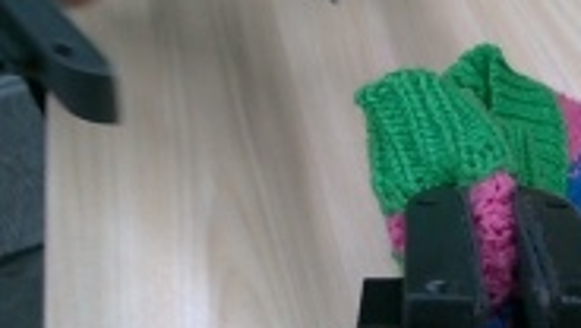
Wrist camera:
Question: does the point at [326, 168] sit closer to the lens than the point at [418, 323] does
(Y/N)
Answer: N

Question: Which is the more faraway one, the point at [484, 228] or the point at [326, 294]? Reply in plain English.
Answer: Comparing how far the point at [484, 228] and the point at [326, 294] are from the camera, the farther is the point at [326, 294].

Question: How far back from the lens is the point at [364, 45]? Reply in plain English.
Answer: The estimated depth of the point at [364, 45] from the camera is 296 millimeters.

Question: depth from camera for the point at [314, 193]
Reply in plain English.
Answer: Looking through the camera, the point at [314, 193] is about 258 millimeters away.

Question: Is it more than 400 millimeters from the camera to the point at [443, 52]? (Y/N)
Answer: N

